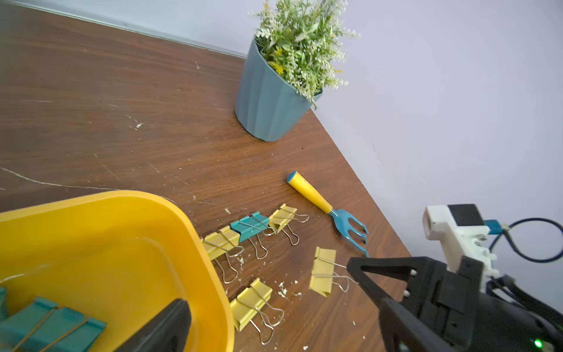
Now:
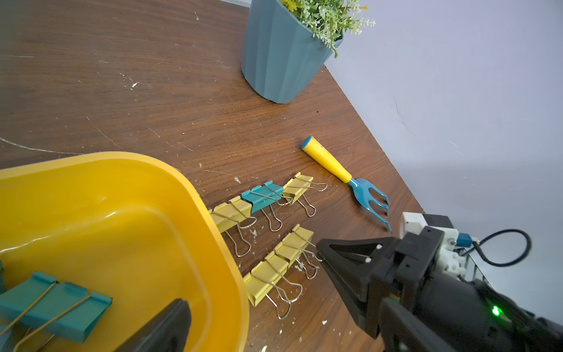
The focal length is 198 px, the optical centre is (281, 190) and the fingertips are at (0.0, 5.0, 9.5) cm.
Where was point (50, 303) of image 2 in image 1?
[50, 327]
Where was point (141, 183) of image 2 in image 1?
[141, 216]
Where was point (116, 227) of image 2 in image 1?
[113, 256]
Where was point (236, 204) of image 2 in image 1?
[225, 234]
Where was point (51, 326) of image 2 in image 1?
[50, 349]
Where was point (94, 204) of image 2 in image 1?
[96, 235]
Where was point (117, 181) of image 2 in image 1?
[120, 215]
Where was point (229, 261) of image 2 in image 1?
[217, 286]
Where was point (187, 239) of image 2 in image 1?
[179, 266]
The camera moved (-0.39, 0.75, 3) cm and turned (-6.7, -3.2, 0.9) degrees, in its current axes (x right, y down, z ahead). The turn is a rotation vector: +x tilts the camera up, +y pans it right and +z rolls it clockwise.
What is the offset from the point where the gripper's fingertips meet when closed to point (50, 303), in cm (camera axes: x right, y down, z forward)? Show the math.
Match in image 1: (50, 327)
Lens distortion: small
With the camera's turn undone = (50, 327) rotated by (6.7, 3.2, -0.9) degrees = (90, 292)
Parallax in x = 90 - 50 = 40 px
Pixels from centre = 90 - 281 = -191 px
Depth = (focal length · move right - pixels from centre · move ahead) / parallax = (198 · (-0.39) - (-191) · 3) / 40 = (-77.22 - (-573)) / 40 = 495.78 / 40 = 12.4 cm
Right of the camera ≈ -14.7 cm
Down from the camera ≈ 6.6 cm
Offset = (right, down, depth) - fingertips = (-14.7, 6.6, 12.4) - (0.0, 5.0, 9.5) = (-14.7, 1.6, 2.9) cm
Between the fingers? no
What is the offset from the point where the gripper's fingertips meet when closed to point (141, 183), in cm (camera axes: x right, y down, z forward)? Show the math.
Match in image 1: (141, 216)
Lens distortion: small
With the camera's turn undone = (141, 216) rotated by (6.7, 3.2, -0.9) degrees = (158, 194)
Parallax in x = 158 - 141 = 17 px
Pixels from centre = 158 - 281 = -123 px
Depth = (focal length · move right - pixels from centre · move ahead) / parallax = (198 · (-0.39) - (-123) · 3) / 17 = (-77.22 - (-369)) / 17 = 291.78 / 17 = 17.2 cm
Right of the camera = (x - centre x) · depth / focal length = (141 - 281) · 17.2 / 198 = -12.2 cm
Down from the camera = (y - centre y) · depth / focal length = (183 - 190) · 17.2 / 198 = -0.6 cm
Offset = (right, down, depth) - fingertips = (-12.2, -0.6, 17.2) - (0.0, 5.0, 9.5) = (-12.2, -5.6, 7.7) cm
Between the fingers? no
